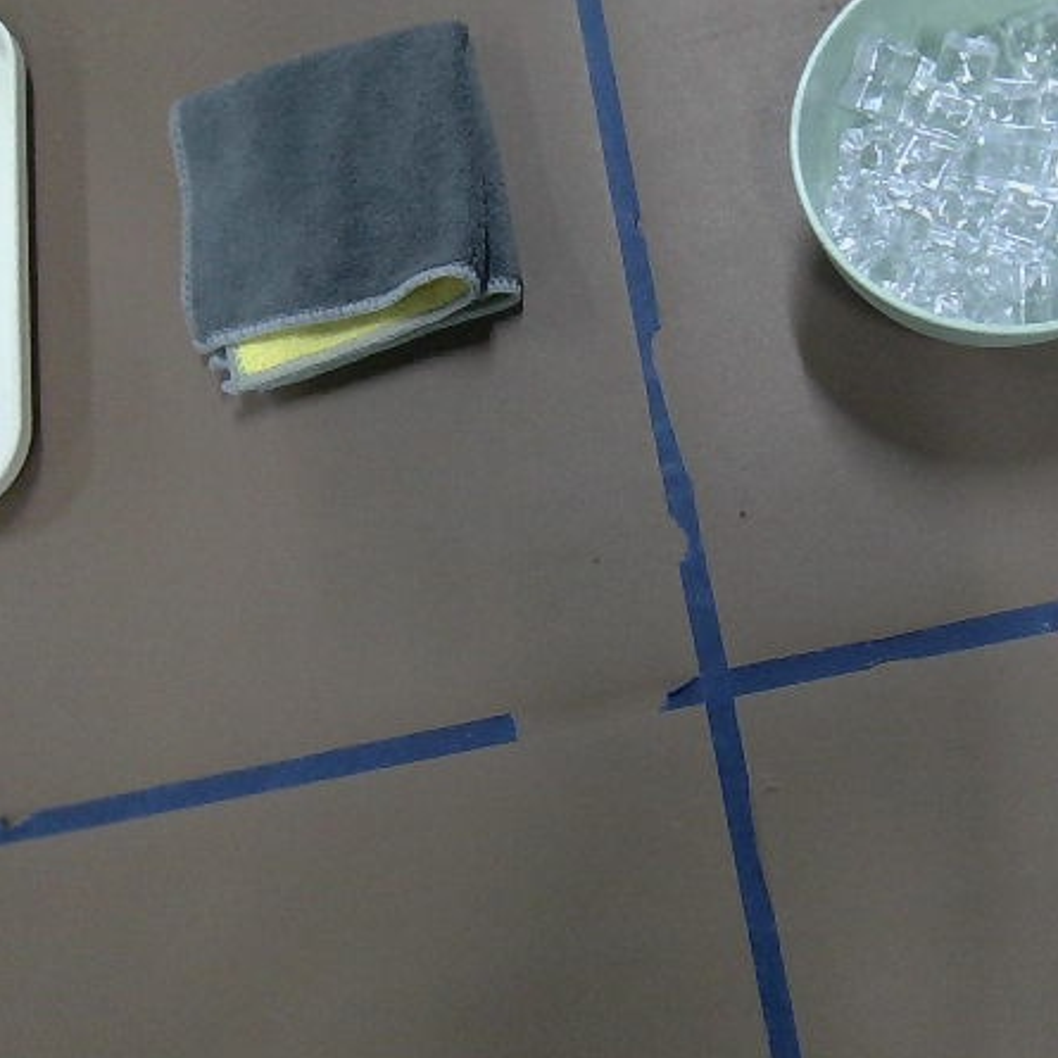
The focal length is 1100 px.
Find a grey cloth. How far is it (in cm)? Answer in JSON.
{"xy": [338, 172], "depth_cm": 41.5}
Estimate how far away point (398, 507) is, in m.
0.404
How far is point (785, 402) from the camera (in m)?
0.391
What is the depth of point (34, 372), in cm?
43.4
